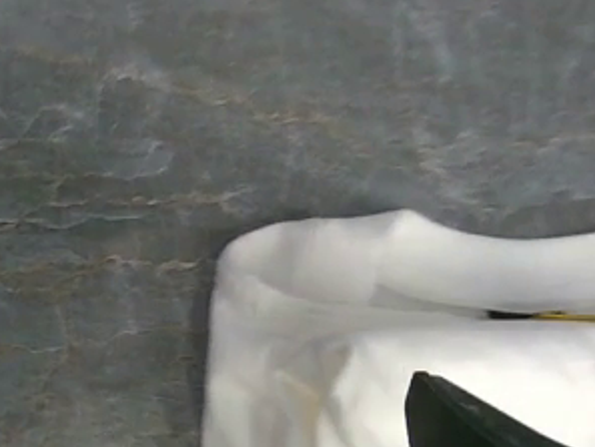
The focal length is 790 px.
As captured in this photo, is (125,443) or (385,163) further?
(385,163)

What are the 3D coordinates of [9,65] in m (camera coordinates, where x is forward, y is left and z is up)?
(0.239, 0.089, 0.049)

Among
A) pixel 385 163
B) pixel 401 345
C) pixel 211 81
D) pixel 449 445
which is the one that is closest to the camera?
pixel 449 445

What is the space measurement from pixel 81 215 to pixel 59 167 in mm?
17

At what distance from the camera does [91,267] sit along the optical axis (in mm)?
245

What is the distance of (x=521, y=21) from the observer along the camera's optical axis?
34.0 centimetres

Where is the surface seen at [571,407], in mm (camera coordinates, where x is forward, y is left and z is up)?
(267, -89, -61)

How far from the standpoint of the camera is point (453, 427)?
0.125 m

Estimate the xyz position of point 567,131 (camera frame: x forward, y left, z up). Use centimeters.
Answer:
(34.8, -11.1, 3.7)

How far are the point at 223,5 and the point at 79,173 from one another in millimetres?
79

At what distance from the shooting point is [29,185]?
0.238 metres

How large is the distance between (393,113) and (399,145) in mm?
12

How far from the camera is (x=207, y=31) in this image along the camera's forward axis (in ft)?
0.893

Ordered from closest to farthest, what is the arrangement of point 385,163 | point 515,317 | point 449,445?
point 449,445, point 385,163, point 515,317

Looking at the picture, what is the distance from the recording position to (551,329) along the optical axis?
0.894 ft

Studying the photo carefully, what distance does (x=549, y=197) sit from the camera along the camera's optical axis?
1.116 feet

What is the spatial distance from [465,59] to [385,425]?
0.163m

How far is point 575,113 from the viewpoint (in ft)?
1.149

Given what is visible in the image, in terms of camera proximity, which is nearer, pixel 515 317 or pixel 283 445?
pixel 283 445

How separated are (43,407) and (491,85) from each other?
21.3 cm

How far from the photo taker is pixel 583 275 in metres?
0.341

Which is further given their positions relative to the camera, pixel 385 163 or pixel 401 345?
pixel 385 163
